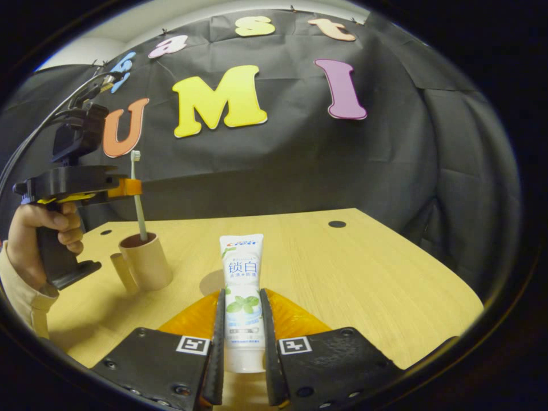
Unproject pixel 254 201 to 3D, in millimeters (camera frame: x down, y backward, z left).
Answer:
(-17, -639, 68)

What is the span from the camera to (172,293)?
0.236 metres

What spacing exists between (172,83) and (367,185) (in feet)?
3.063

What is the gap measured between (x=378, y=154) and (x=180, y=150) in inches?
28.45

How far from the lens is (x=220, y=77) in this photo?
533mm

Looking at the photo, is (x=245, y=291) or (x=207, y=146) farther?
(x=207, y=146)

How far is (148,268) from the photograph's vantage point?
0.223 meters

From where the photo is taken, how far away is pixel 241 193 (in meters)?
0.629

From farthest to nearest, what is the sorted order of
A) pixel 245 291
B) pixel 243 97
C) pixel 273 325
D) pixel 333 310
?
1. pixel 243 97
2. pixel 333 310
3. pixel 245 291
4. pixel 273 325

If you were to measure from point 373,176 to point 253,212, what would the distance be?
46.5 cm

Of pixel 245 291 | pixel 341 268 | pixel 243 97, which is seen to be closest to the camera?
pixel 245 291

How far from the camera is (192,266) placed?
0.325 meters

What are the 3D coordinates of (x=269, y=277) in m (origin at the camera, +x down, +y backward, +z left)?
(0.140, -0.293, 0.004)

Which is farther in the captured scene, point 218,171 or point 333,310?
point 218,171

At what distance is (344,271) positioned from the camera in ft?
0.961

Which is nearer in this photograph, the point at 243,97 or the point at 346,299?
the point at 346,299

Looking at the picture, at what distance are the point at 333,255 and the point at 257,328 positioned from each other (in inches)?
11.66

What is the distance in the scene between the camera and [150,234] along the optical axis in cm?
26.4

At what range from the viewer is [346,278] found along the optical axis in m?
0.270

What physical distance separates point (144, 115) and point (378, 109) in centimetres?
94.7

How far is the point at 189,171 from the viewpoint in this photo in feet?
1.959

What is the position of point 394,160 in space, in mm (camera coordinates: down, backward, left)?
(-192, -557, -461)
